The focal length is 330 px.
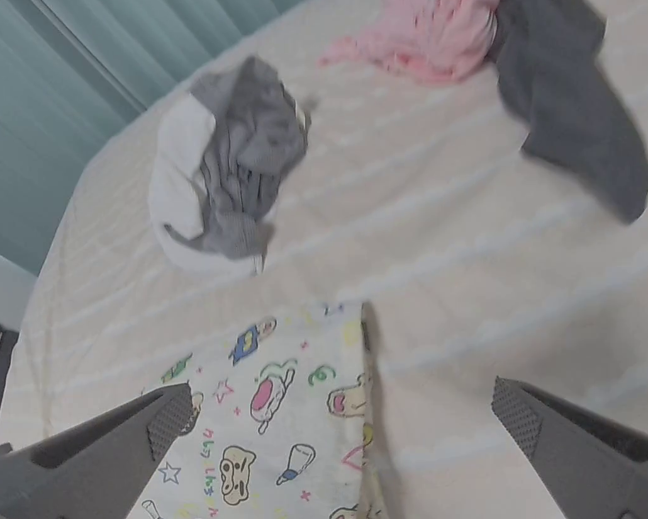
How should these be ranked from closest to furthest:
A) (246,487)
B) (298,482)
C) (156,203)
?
(298,482)
(246,487)
(156,203)

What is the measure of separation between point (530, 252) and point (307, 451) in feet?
0.787

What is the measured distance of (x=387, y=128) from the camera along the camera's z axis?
40.8 cm

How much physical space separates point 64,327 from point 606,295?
2.990ft

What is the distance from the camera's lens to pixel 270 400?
25.7 cm

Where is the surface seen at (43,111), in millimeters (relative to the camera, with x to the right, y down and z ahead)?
(-1395, -687, 1197)

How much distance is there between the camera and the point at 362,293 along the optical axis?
0.315 meters

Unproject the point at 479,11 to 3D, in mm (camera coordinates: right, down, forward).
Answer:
(193, -304, 309)

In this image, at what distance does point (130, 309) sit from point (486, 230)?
0.538m

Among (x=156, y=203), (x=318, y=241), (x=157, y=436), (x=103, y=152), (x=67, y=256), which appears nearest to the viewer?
(x=157, y=436)

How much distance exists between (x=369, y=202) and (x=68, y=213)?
4.043 ft

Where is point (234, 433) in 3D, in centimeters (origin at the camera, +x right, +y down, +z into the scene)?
(-7.8, 15.2, 26.4)

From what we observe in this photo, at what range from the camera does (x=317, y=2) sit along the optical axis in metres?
0.850

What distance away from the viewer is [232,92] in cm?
40.6

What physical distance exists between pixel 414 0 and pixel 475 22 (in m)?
0.234

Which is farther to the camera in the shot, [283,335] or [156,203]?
[156,203]

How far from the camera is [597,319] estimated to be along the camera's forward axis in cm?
20.1

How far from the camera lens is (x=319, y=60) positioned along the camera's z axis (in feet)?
1.969

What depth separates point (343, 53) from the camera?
0.560m

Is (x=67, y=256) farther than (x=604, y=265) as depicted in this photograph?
Yes

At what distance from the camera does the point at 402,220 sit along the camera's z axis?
329 mm

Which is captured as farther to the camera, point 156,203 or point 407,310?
point 156,203

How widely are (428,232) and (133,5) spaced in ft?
4.935
